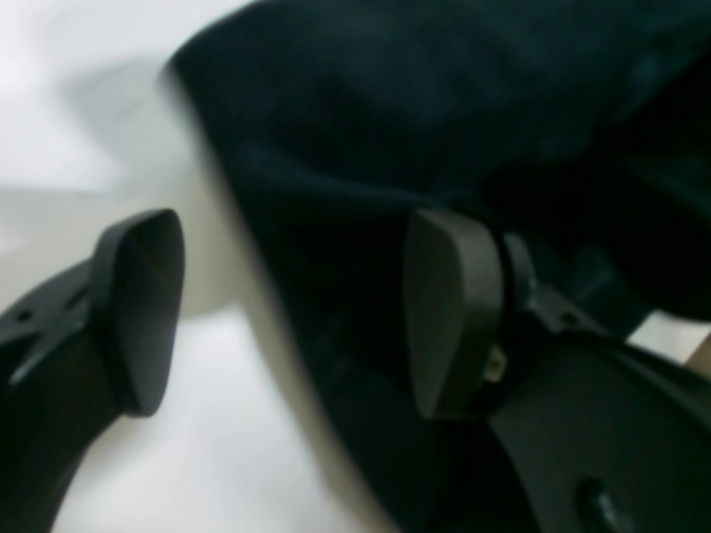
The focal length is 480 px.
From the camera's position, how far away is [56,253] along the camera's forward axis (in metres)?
0.114

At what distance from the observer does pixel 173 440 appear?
13.4 cm

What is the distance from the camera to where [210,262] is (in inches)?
5.28

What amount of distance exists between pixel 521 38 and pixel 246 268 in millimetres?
105

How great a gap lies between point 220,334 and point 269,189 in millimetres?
49

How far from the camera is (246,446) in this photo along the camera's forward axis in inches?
5.80

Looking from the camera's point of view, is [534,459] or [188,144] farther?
[188,144]

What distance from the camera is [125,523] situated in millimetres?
129

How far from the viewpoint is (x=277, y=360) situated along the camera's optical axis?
14.7 cm

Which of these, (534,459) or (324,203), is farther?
(324,203)

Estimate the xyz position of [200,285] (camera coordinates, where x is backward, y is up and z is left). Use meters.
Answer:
(-0.134, -0.005, 0.044)

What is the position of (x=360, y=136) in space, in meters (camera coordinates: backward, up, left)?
(-0.131, 0.035, -0.001)

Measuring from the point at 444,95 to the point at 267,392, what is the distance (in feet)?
0.336

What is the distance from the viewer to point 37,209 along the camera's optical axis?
111 millimetres

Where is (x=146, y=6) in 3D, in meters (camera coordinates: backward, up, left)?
(-0.120, 0.067, 0.054)

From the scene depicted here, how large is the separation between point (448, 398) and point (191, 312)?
0.255 feet

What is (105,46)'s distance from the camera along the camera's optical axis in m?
0.115

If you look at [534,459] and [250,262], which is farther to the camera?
[250,262]

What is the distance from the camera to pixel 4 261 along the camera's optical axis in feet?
0.354

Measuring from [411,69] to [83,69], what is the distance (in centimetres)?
8.7

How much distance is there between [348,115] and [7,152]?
0.084m
